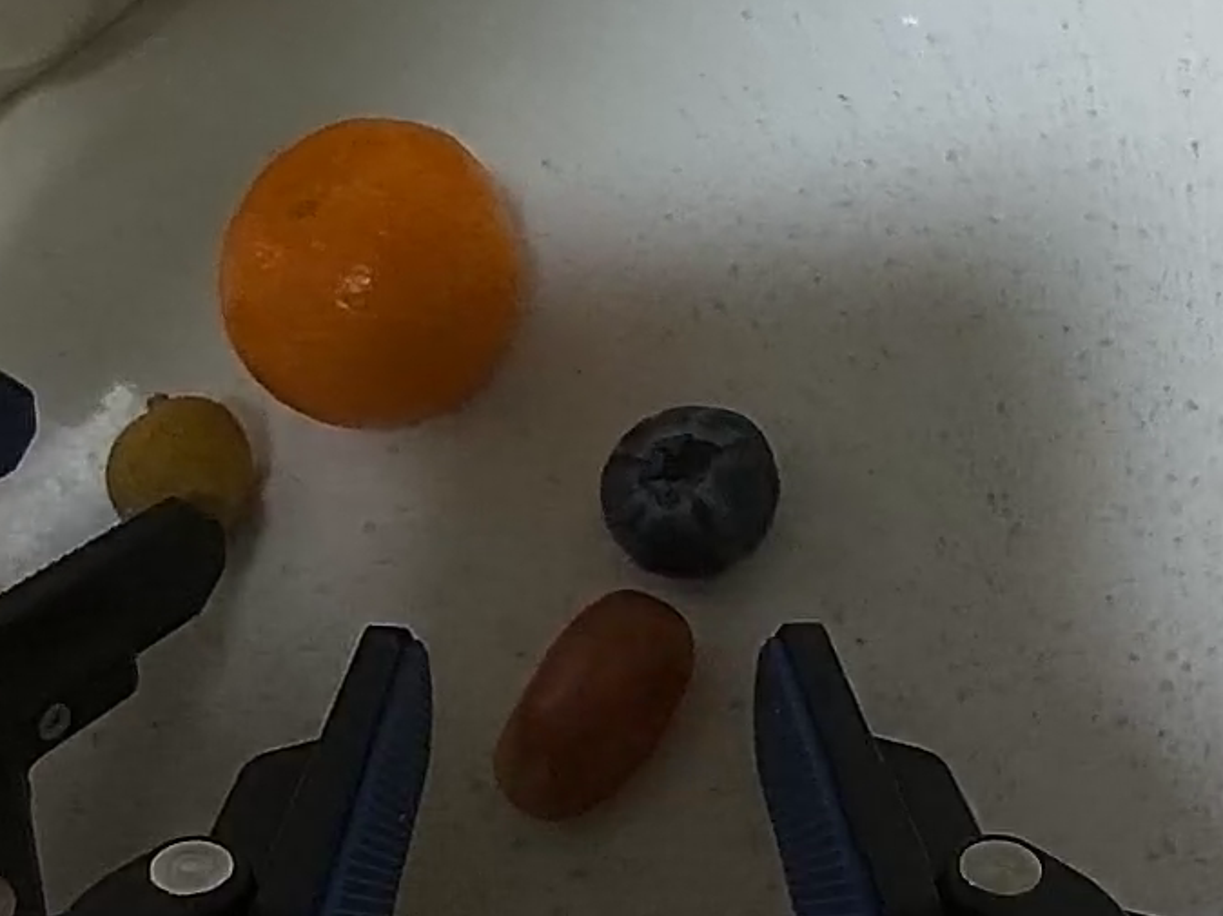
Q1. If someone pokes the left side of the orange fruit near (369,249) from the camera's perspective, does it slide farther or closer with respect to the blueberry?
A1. closer

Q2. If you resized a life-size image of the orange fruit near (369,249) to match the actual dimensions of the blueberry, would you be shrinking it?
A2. yes

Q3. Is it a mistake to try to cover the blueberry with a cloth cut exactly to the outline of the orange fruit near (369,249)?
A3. no

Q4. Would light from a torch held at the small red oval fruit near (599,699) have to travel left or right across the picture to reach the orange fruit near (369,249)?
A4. left

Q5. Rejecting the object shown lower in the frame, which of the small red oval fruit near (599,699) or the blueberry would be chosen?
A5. the blueberry

